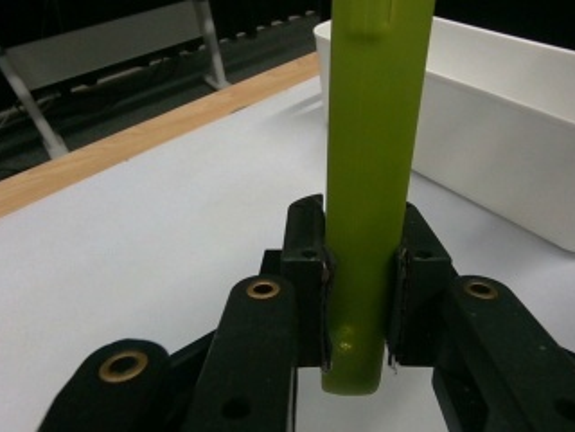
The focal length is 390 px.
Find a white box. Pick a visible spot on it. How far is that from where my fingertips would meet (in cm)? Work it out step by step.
Where the fingertips would meet: at (345, 242), depth ≈ 11.4 cm
White box: at (557, 126), depth ≈ 22.5 cm
Ahead = object depth - fingertip depth = 22.5 - 11.4 = 11.1 cm
Right of the fingertips ≈ 13.3 cm
Down from the fingertips ≈ -6.0 cm
Total distance = √(ahead² + right² + down²) = √(11.1² + 13.3² + (-6.0)²) = 18.3 cm
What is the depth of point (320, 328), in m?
0.082
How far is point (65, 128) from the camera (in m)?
1.689
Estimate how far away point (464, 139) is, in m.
0.280
